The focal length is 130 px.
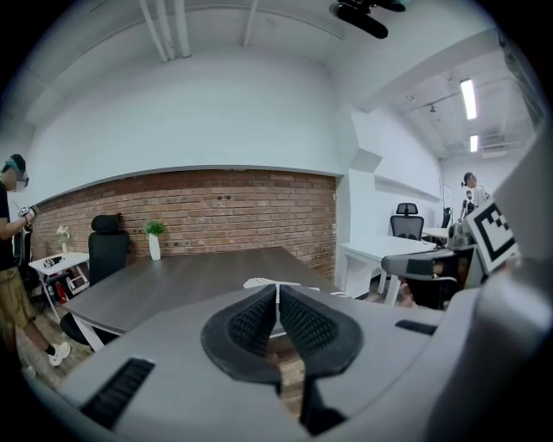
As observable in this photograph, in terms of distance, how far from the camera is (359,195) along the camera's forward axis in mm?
1179

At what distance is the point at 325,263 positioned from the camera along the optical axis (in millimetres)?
1333

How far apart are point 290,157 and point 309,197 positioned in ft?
1.391

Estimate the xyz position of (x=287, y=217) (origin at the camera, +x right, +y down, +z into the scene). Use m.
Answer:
(0.103, -0.032, 1.175)

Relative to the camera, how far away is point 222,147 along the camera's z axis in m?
0.853

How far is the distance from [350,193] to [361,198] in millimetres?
175

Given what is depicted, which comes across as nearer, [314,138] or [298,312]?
[298,312]

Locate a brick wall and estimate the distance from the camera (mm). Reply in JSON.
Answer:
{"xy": [207, 216], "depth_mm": 977}

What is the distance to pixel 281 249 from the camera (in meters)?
1.082

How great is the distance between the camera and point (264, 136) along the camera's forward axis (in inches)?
36.97

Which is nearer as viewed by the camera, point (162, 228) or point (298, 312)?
point (298, 312)

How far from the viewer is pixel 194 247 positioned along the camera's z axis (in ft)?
3.132

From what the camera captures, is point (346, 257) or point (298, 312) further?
point (346, 257)

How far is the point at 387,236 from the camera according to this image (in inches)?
49.27

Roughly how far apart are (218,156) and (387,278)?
8.731 feet

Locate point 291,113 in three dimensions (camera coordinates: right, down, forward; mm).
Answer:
(145, -988, 995)

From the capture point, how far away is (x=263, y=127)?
93.2cm

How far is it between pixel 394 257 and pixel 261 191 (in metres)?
1.035
